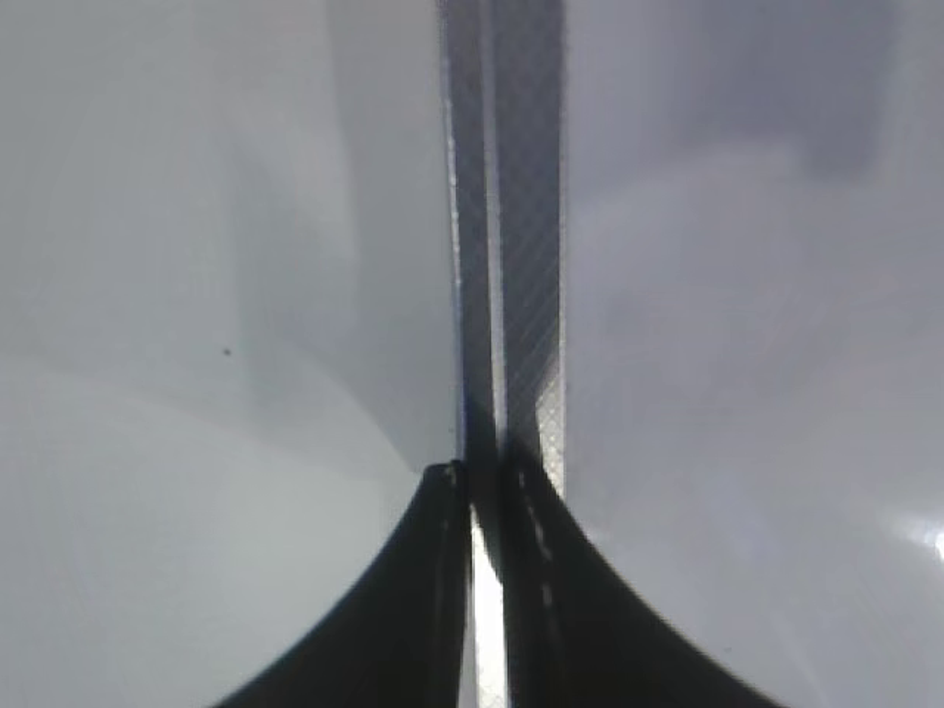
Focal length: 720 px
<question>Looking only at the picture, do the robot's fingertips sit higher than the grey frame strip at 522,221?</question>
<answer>No.</answer>
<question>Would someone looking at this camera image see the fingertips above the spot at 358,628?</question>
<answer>Yes.</answer>
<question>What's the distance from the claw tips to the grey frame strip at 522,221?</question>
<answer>That's about 5.5 cm.</answer>
